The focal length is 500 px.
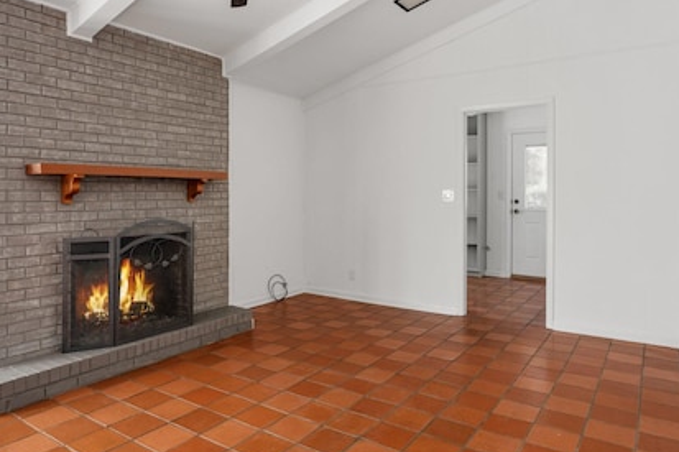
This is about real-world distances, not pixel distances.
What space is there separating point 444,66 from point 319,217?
2.29 m

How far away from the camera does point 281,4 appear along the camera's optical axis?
13.4 ft

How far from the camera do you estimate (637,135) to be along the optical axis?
4319 millimetres

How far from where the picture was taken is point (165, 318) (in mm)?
4166

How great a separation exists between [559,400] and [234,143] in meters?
3.71

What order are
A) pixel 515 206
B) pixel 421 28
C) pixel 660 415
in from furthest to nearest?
pixel 515 206, pixel 421 28, pixel 660 415

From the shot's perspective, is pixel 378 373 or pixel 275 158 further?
pixel 275 158

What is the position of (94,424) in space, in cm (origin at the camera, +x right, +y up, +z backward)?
(-139, -112, -286)

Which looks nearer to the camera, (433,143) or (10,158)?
(10,158)

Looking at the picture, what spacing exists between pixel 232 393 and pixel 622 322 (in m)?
3.34

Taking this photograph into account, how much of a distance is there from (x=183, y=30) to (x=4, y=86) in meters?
1.56

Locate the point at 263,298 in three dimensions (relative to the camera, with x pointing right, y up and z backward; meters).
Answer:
(-0.87, -0.81, -5.77)

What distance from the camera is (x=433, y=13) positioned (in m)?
4.74

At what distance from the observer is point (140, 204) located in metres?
4.12

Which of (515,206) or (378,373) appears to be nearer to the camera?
(378,373)

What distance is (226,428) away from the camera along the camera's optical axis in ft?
9.31

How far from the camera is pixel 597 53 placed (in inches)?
174

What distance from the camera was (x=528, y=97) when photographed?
476 centimetres

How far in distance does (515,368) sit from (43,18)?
4198mm

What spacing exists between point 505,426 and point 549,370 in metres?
1.05

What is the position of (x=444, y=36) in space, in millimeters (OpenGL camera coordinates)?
(1074, 1952, -5115)

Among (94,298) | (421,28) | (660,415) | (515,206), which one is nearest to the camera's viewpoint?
(660,415)

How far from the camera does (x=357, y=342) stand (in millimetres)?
4401
